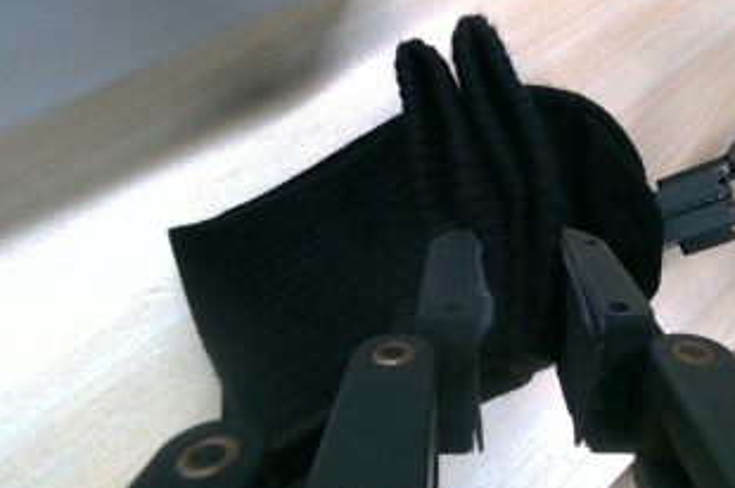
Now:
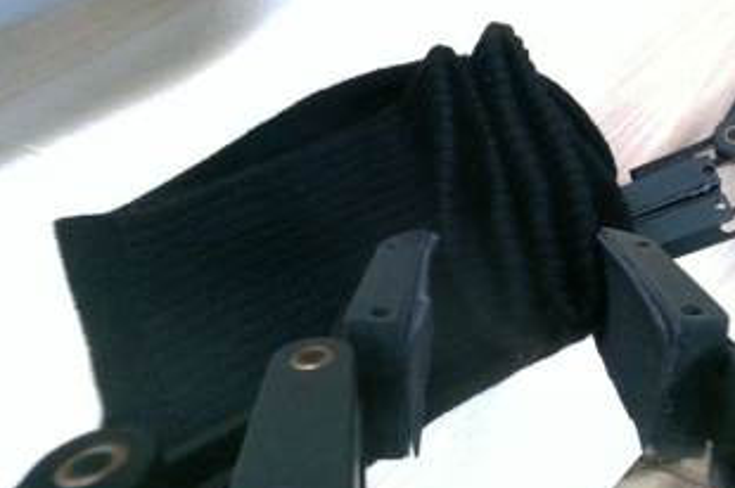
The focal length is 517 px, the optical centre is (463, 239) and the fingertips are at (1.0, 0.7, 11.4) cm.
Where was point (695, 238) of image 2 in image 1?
[711, 235]
